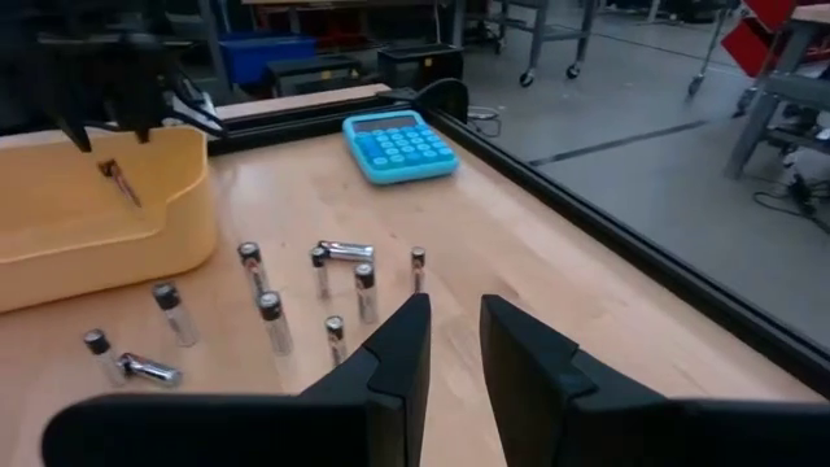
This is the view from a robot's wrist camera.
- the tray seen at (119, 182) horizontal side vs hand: Left.
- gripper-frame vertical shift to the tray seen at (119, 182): 3.6 centimetres down.
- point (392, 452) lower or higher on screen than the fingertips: Lower.
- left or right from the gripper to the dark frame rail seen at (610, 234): Right.
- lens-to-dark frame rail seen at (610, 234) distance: 37.0 centimetres.
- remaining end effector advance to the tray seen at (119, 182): 29.2 centimetres.
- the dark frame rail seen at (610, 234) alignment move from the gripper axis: 15.9 centimetres to the right, then 7.4 centimetres down.
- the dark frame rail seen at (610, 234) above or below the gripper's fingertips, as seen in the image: Above.
